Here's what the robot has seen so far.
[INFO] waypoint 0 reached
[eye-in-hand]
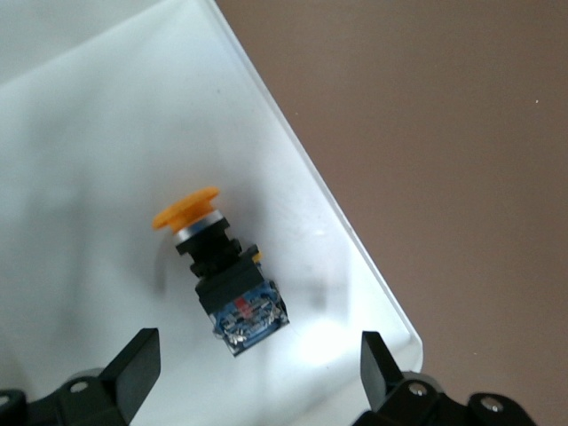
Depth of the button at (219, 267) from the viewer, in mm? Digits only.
170
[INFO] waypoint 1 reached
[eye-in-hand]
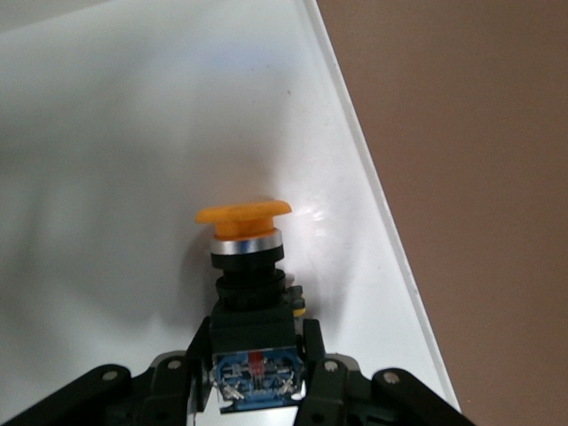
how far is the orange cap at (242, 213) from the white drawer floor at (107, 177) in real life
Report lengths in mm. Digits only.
68
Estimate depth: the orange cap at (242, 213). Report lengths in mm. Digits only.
132
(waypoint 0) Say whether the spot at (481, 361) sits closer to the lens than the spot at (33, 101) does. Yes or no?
No.
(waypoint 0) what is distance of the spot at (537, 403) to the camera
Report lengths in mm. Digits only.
409
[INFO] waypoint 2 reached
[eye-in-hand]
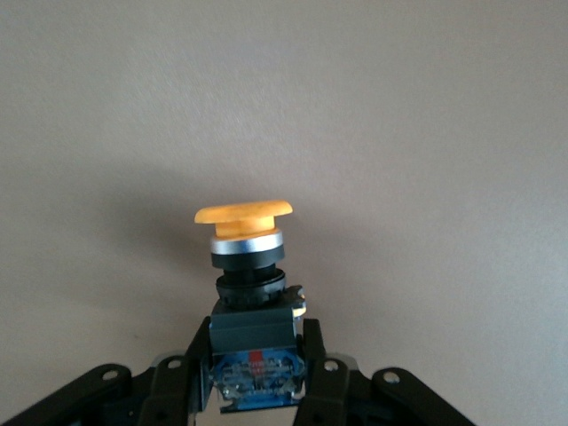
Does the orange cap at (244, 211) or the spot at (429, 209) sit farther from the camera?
spot at (429, 209)
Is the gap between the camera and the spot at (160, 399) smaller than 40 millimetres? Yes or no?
No.
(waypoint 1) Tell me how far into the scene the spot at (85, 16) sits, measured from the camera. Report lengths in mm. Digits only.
147
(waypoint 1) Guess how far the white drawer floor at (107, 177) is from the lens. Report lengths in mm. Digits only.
152
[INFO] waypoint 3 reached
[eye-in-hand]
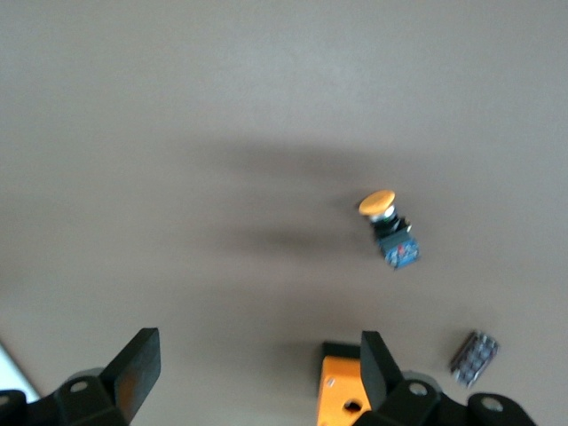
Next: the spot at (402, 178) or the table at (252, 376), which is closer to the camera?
spot at (402, 178)
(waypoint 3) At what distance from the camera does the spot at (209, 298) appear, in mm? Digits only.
427
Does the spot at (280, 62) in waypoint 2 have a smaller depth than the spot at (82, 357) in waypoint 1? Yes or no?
No.
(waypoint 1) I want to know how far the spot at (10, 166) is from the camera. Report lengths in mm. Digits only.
148
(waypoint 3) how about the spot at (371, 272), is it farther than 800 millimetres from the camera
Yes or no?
No.
